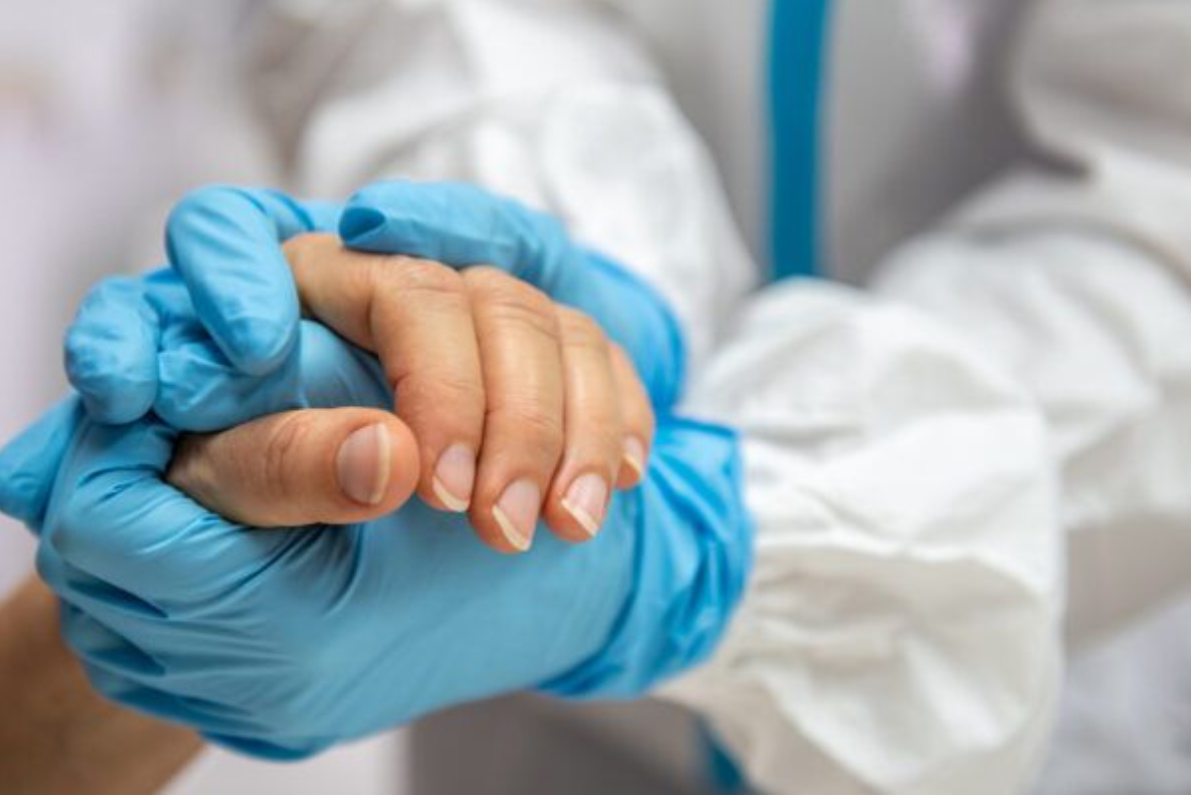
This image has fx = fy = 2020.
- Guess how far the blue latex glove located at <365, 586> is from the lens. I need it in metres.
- Roughly 0.492m.
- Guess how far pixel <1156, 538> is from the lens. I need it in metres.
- Roughly 0.671m.
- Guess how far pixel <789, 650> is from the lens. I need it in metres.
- Roughly 0.605m.
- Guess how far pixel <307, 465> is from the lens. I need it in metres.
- Roughly 0.450m.
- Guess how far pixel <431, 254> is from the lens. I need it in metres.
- Roughly 0.519m.
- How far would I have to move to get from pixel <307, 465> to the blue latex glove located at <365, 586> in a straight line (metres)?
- About 0.054m, straight-line.
